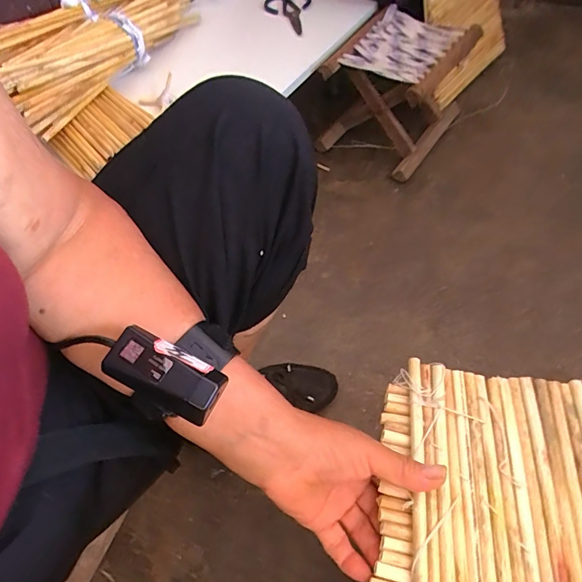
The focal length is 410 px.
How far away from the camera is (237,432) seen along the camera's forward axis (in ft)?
0.89

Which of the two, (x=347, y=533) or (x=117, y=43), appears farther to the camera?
(x=117, y=43)

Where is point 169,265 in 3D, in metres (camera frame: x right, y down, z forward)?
(-0.090, -0.018, 0.302)

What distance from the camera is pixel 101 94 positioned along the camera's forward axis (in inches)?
27.36

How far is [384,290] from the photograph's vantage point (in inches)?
28.90

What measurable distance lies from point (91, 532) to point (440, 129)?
1.04 meters

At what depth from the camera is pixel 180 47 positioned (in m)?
1.02

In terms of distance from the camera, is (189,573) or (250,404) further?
(189,573)

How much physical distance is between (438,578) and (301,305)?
491mm

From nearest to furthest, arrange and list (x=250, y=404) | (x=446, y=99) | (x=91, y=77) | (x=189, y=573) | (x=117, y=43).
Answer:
(x=250, y=404), (x=189, y=573), (x=91, y=77), (x=117, y=43), (x=446, y=99)

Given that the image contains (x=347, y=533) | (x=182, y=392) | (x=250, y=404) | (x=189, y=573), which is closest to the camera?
(x=182, y=392)

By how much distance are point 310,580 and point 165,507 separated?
0.21 metres

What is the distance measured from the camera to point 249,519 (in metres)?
0.53

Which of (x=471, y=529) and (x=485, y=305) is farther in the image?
(x=485, y=305)

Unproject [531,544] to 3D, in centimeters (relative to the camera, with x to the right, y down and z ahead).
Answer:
(16.4, 17.3, 27.2)

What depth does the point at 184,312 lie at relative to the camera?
0.28 meters

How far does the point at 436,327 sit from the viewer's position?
0.67 metres

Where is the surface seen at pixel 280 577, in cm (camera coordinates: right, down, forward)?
(-1.3, 35.9, 49.7)

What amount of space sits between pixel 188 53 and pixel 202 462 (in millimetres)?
950

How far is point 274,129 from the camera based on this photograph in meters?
0.29

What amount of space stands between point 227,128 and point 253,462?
23.0cm

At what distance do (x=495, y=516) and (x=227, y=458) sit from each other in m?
0.19

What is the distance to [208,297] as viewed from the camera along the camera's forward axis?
0.31 metres
